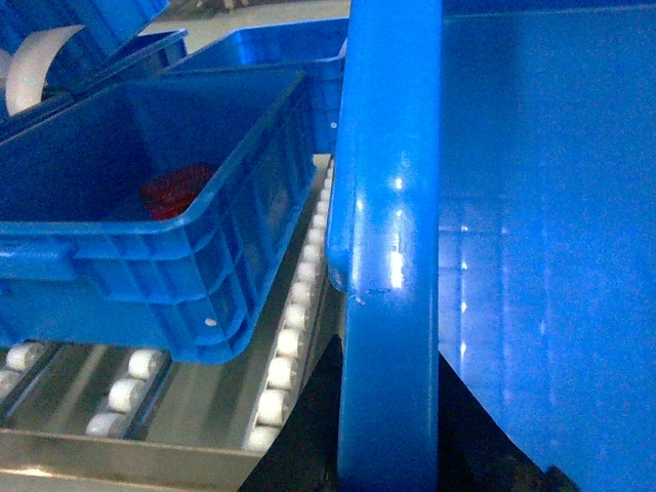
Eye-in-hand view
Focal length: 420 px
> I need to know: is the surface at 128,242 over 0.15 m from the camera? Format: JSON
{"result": true}
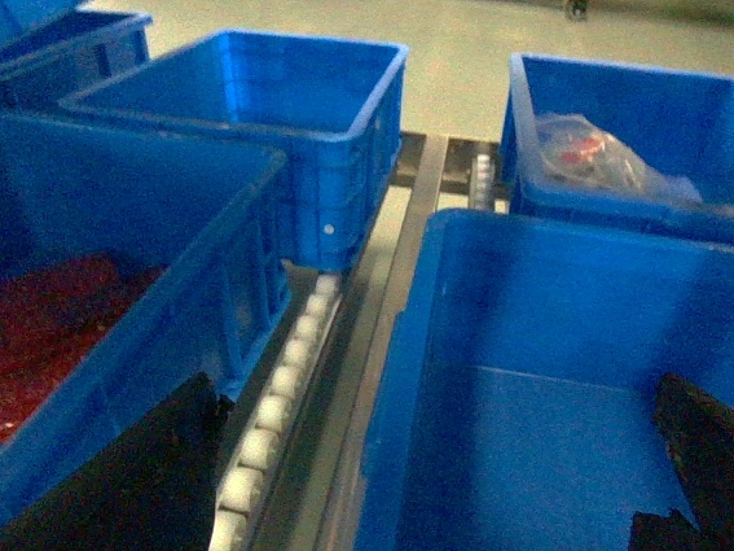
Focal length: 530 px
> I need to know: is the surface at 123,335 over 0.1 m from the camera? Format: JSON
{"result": true}
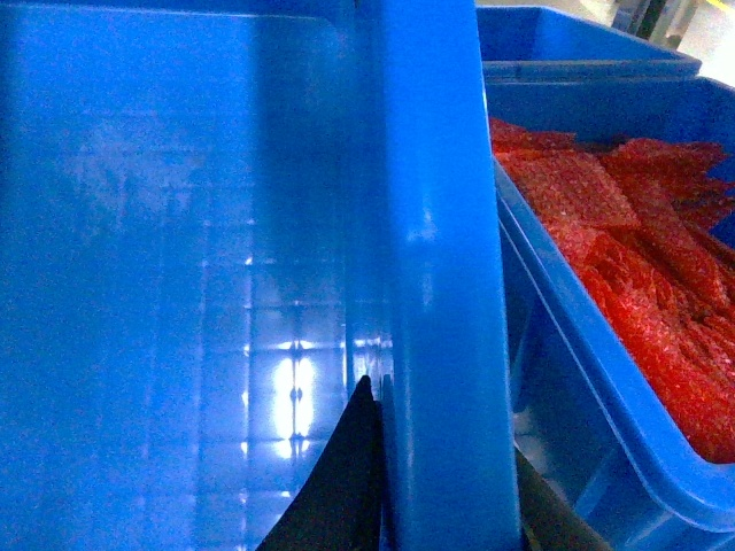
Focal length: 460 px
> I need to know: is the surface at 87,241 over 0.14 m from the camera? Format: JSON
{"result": true}
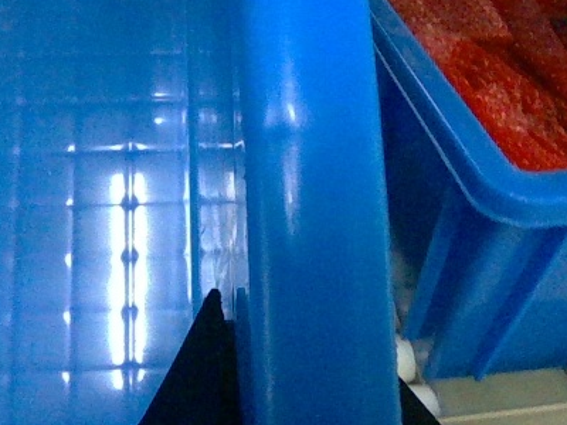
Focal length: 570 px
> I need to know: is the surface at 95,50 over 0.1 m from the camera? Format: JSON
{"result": true}
